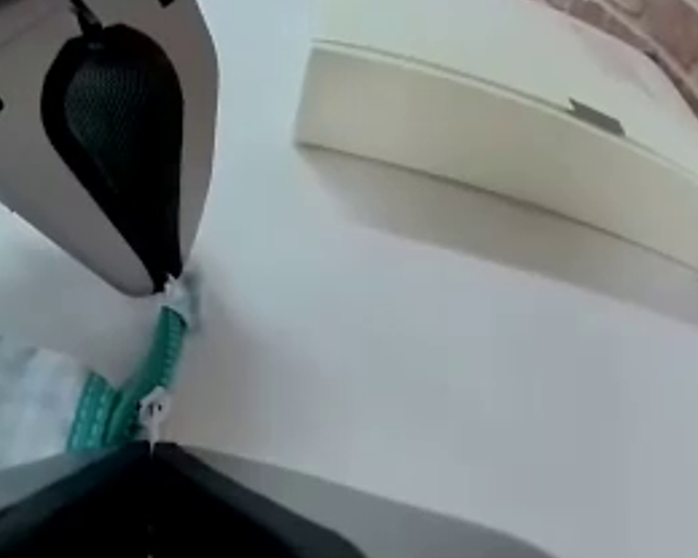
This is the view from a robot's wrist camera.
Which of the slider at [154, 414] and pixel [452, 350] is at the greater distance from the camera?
pixel [452, 350]
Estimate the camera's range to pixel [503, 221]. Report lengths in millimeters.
242
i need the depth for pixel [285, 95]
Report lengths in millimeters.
257
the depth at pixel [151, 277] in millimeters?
133
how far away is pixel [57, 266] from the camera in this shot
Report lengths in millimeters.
137
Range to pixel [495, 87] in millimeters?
205
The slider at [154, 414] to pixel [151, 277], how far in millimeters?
50
